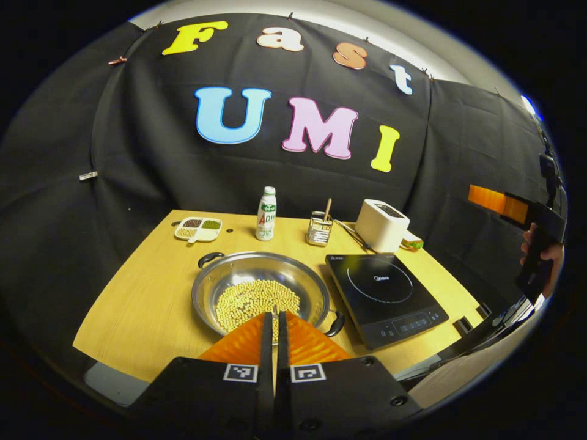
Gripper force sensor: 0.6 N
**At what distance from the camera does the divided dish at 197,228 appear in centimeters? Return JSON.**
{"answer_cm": 64.5}

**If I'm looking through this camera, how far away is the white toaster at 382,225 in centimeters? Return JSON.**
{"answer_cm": 67.0}

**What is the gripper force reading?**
The gripper force reading is 0.6 N.

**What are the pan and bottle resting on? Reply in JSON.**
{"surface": "light wooden table"}

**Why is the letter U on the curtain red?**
The letter U is actually light blue, not red.

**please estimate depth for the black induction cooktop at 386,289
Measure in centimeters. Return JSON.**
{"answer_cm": 43.4}

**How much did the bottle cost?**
I can't tell the bottle's price from the photo.

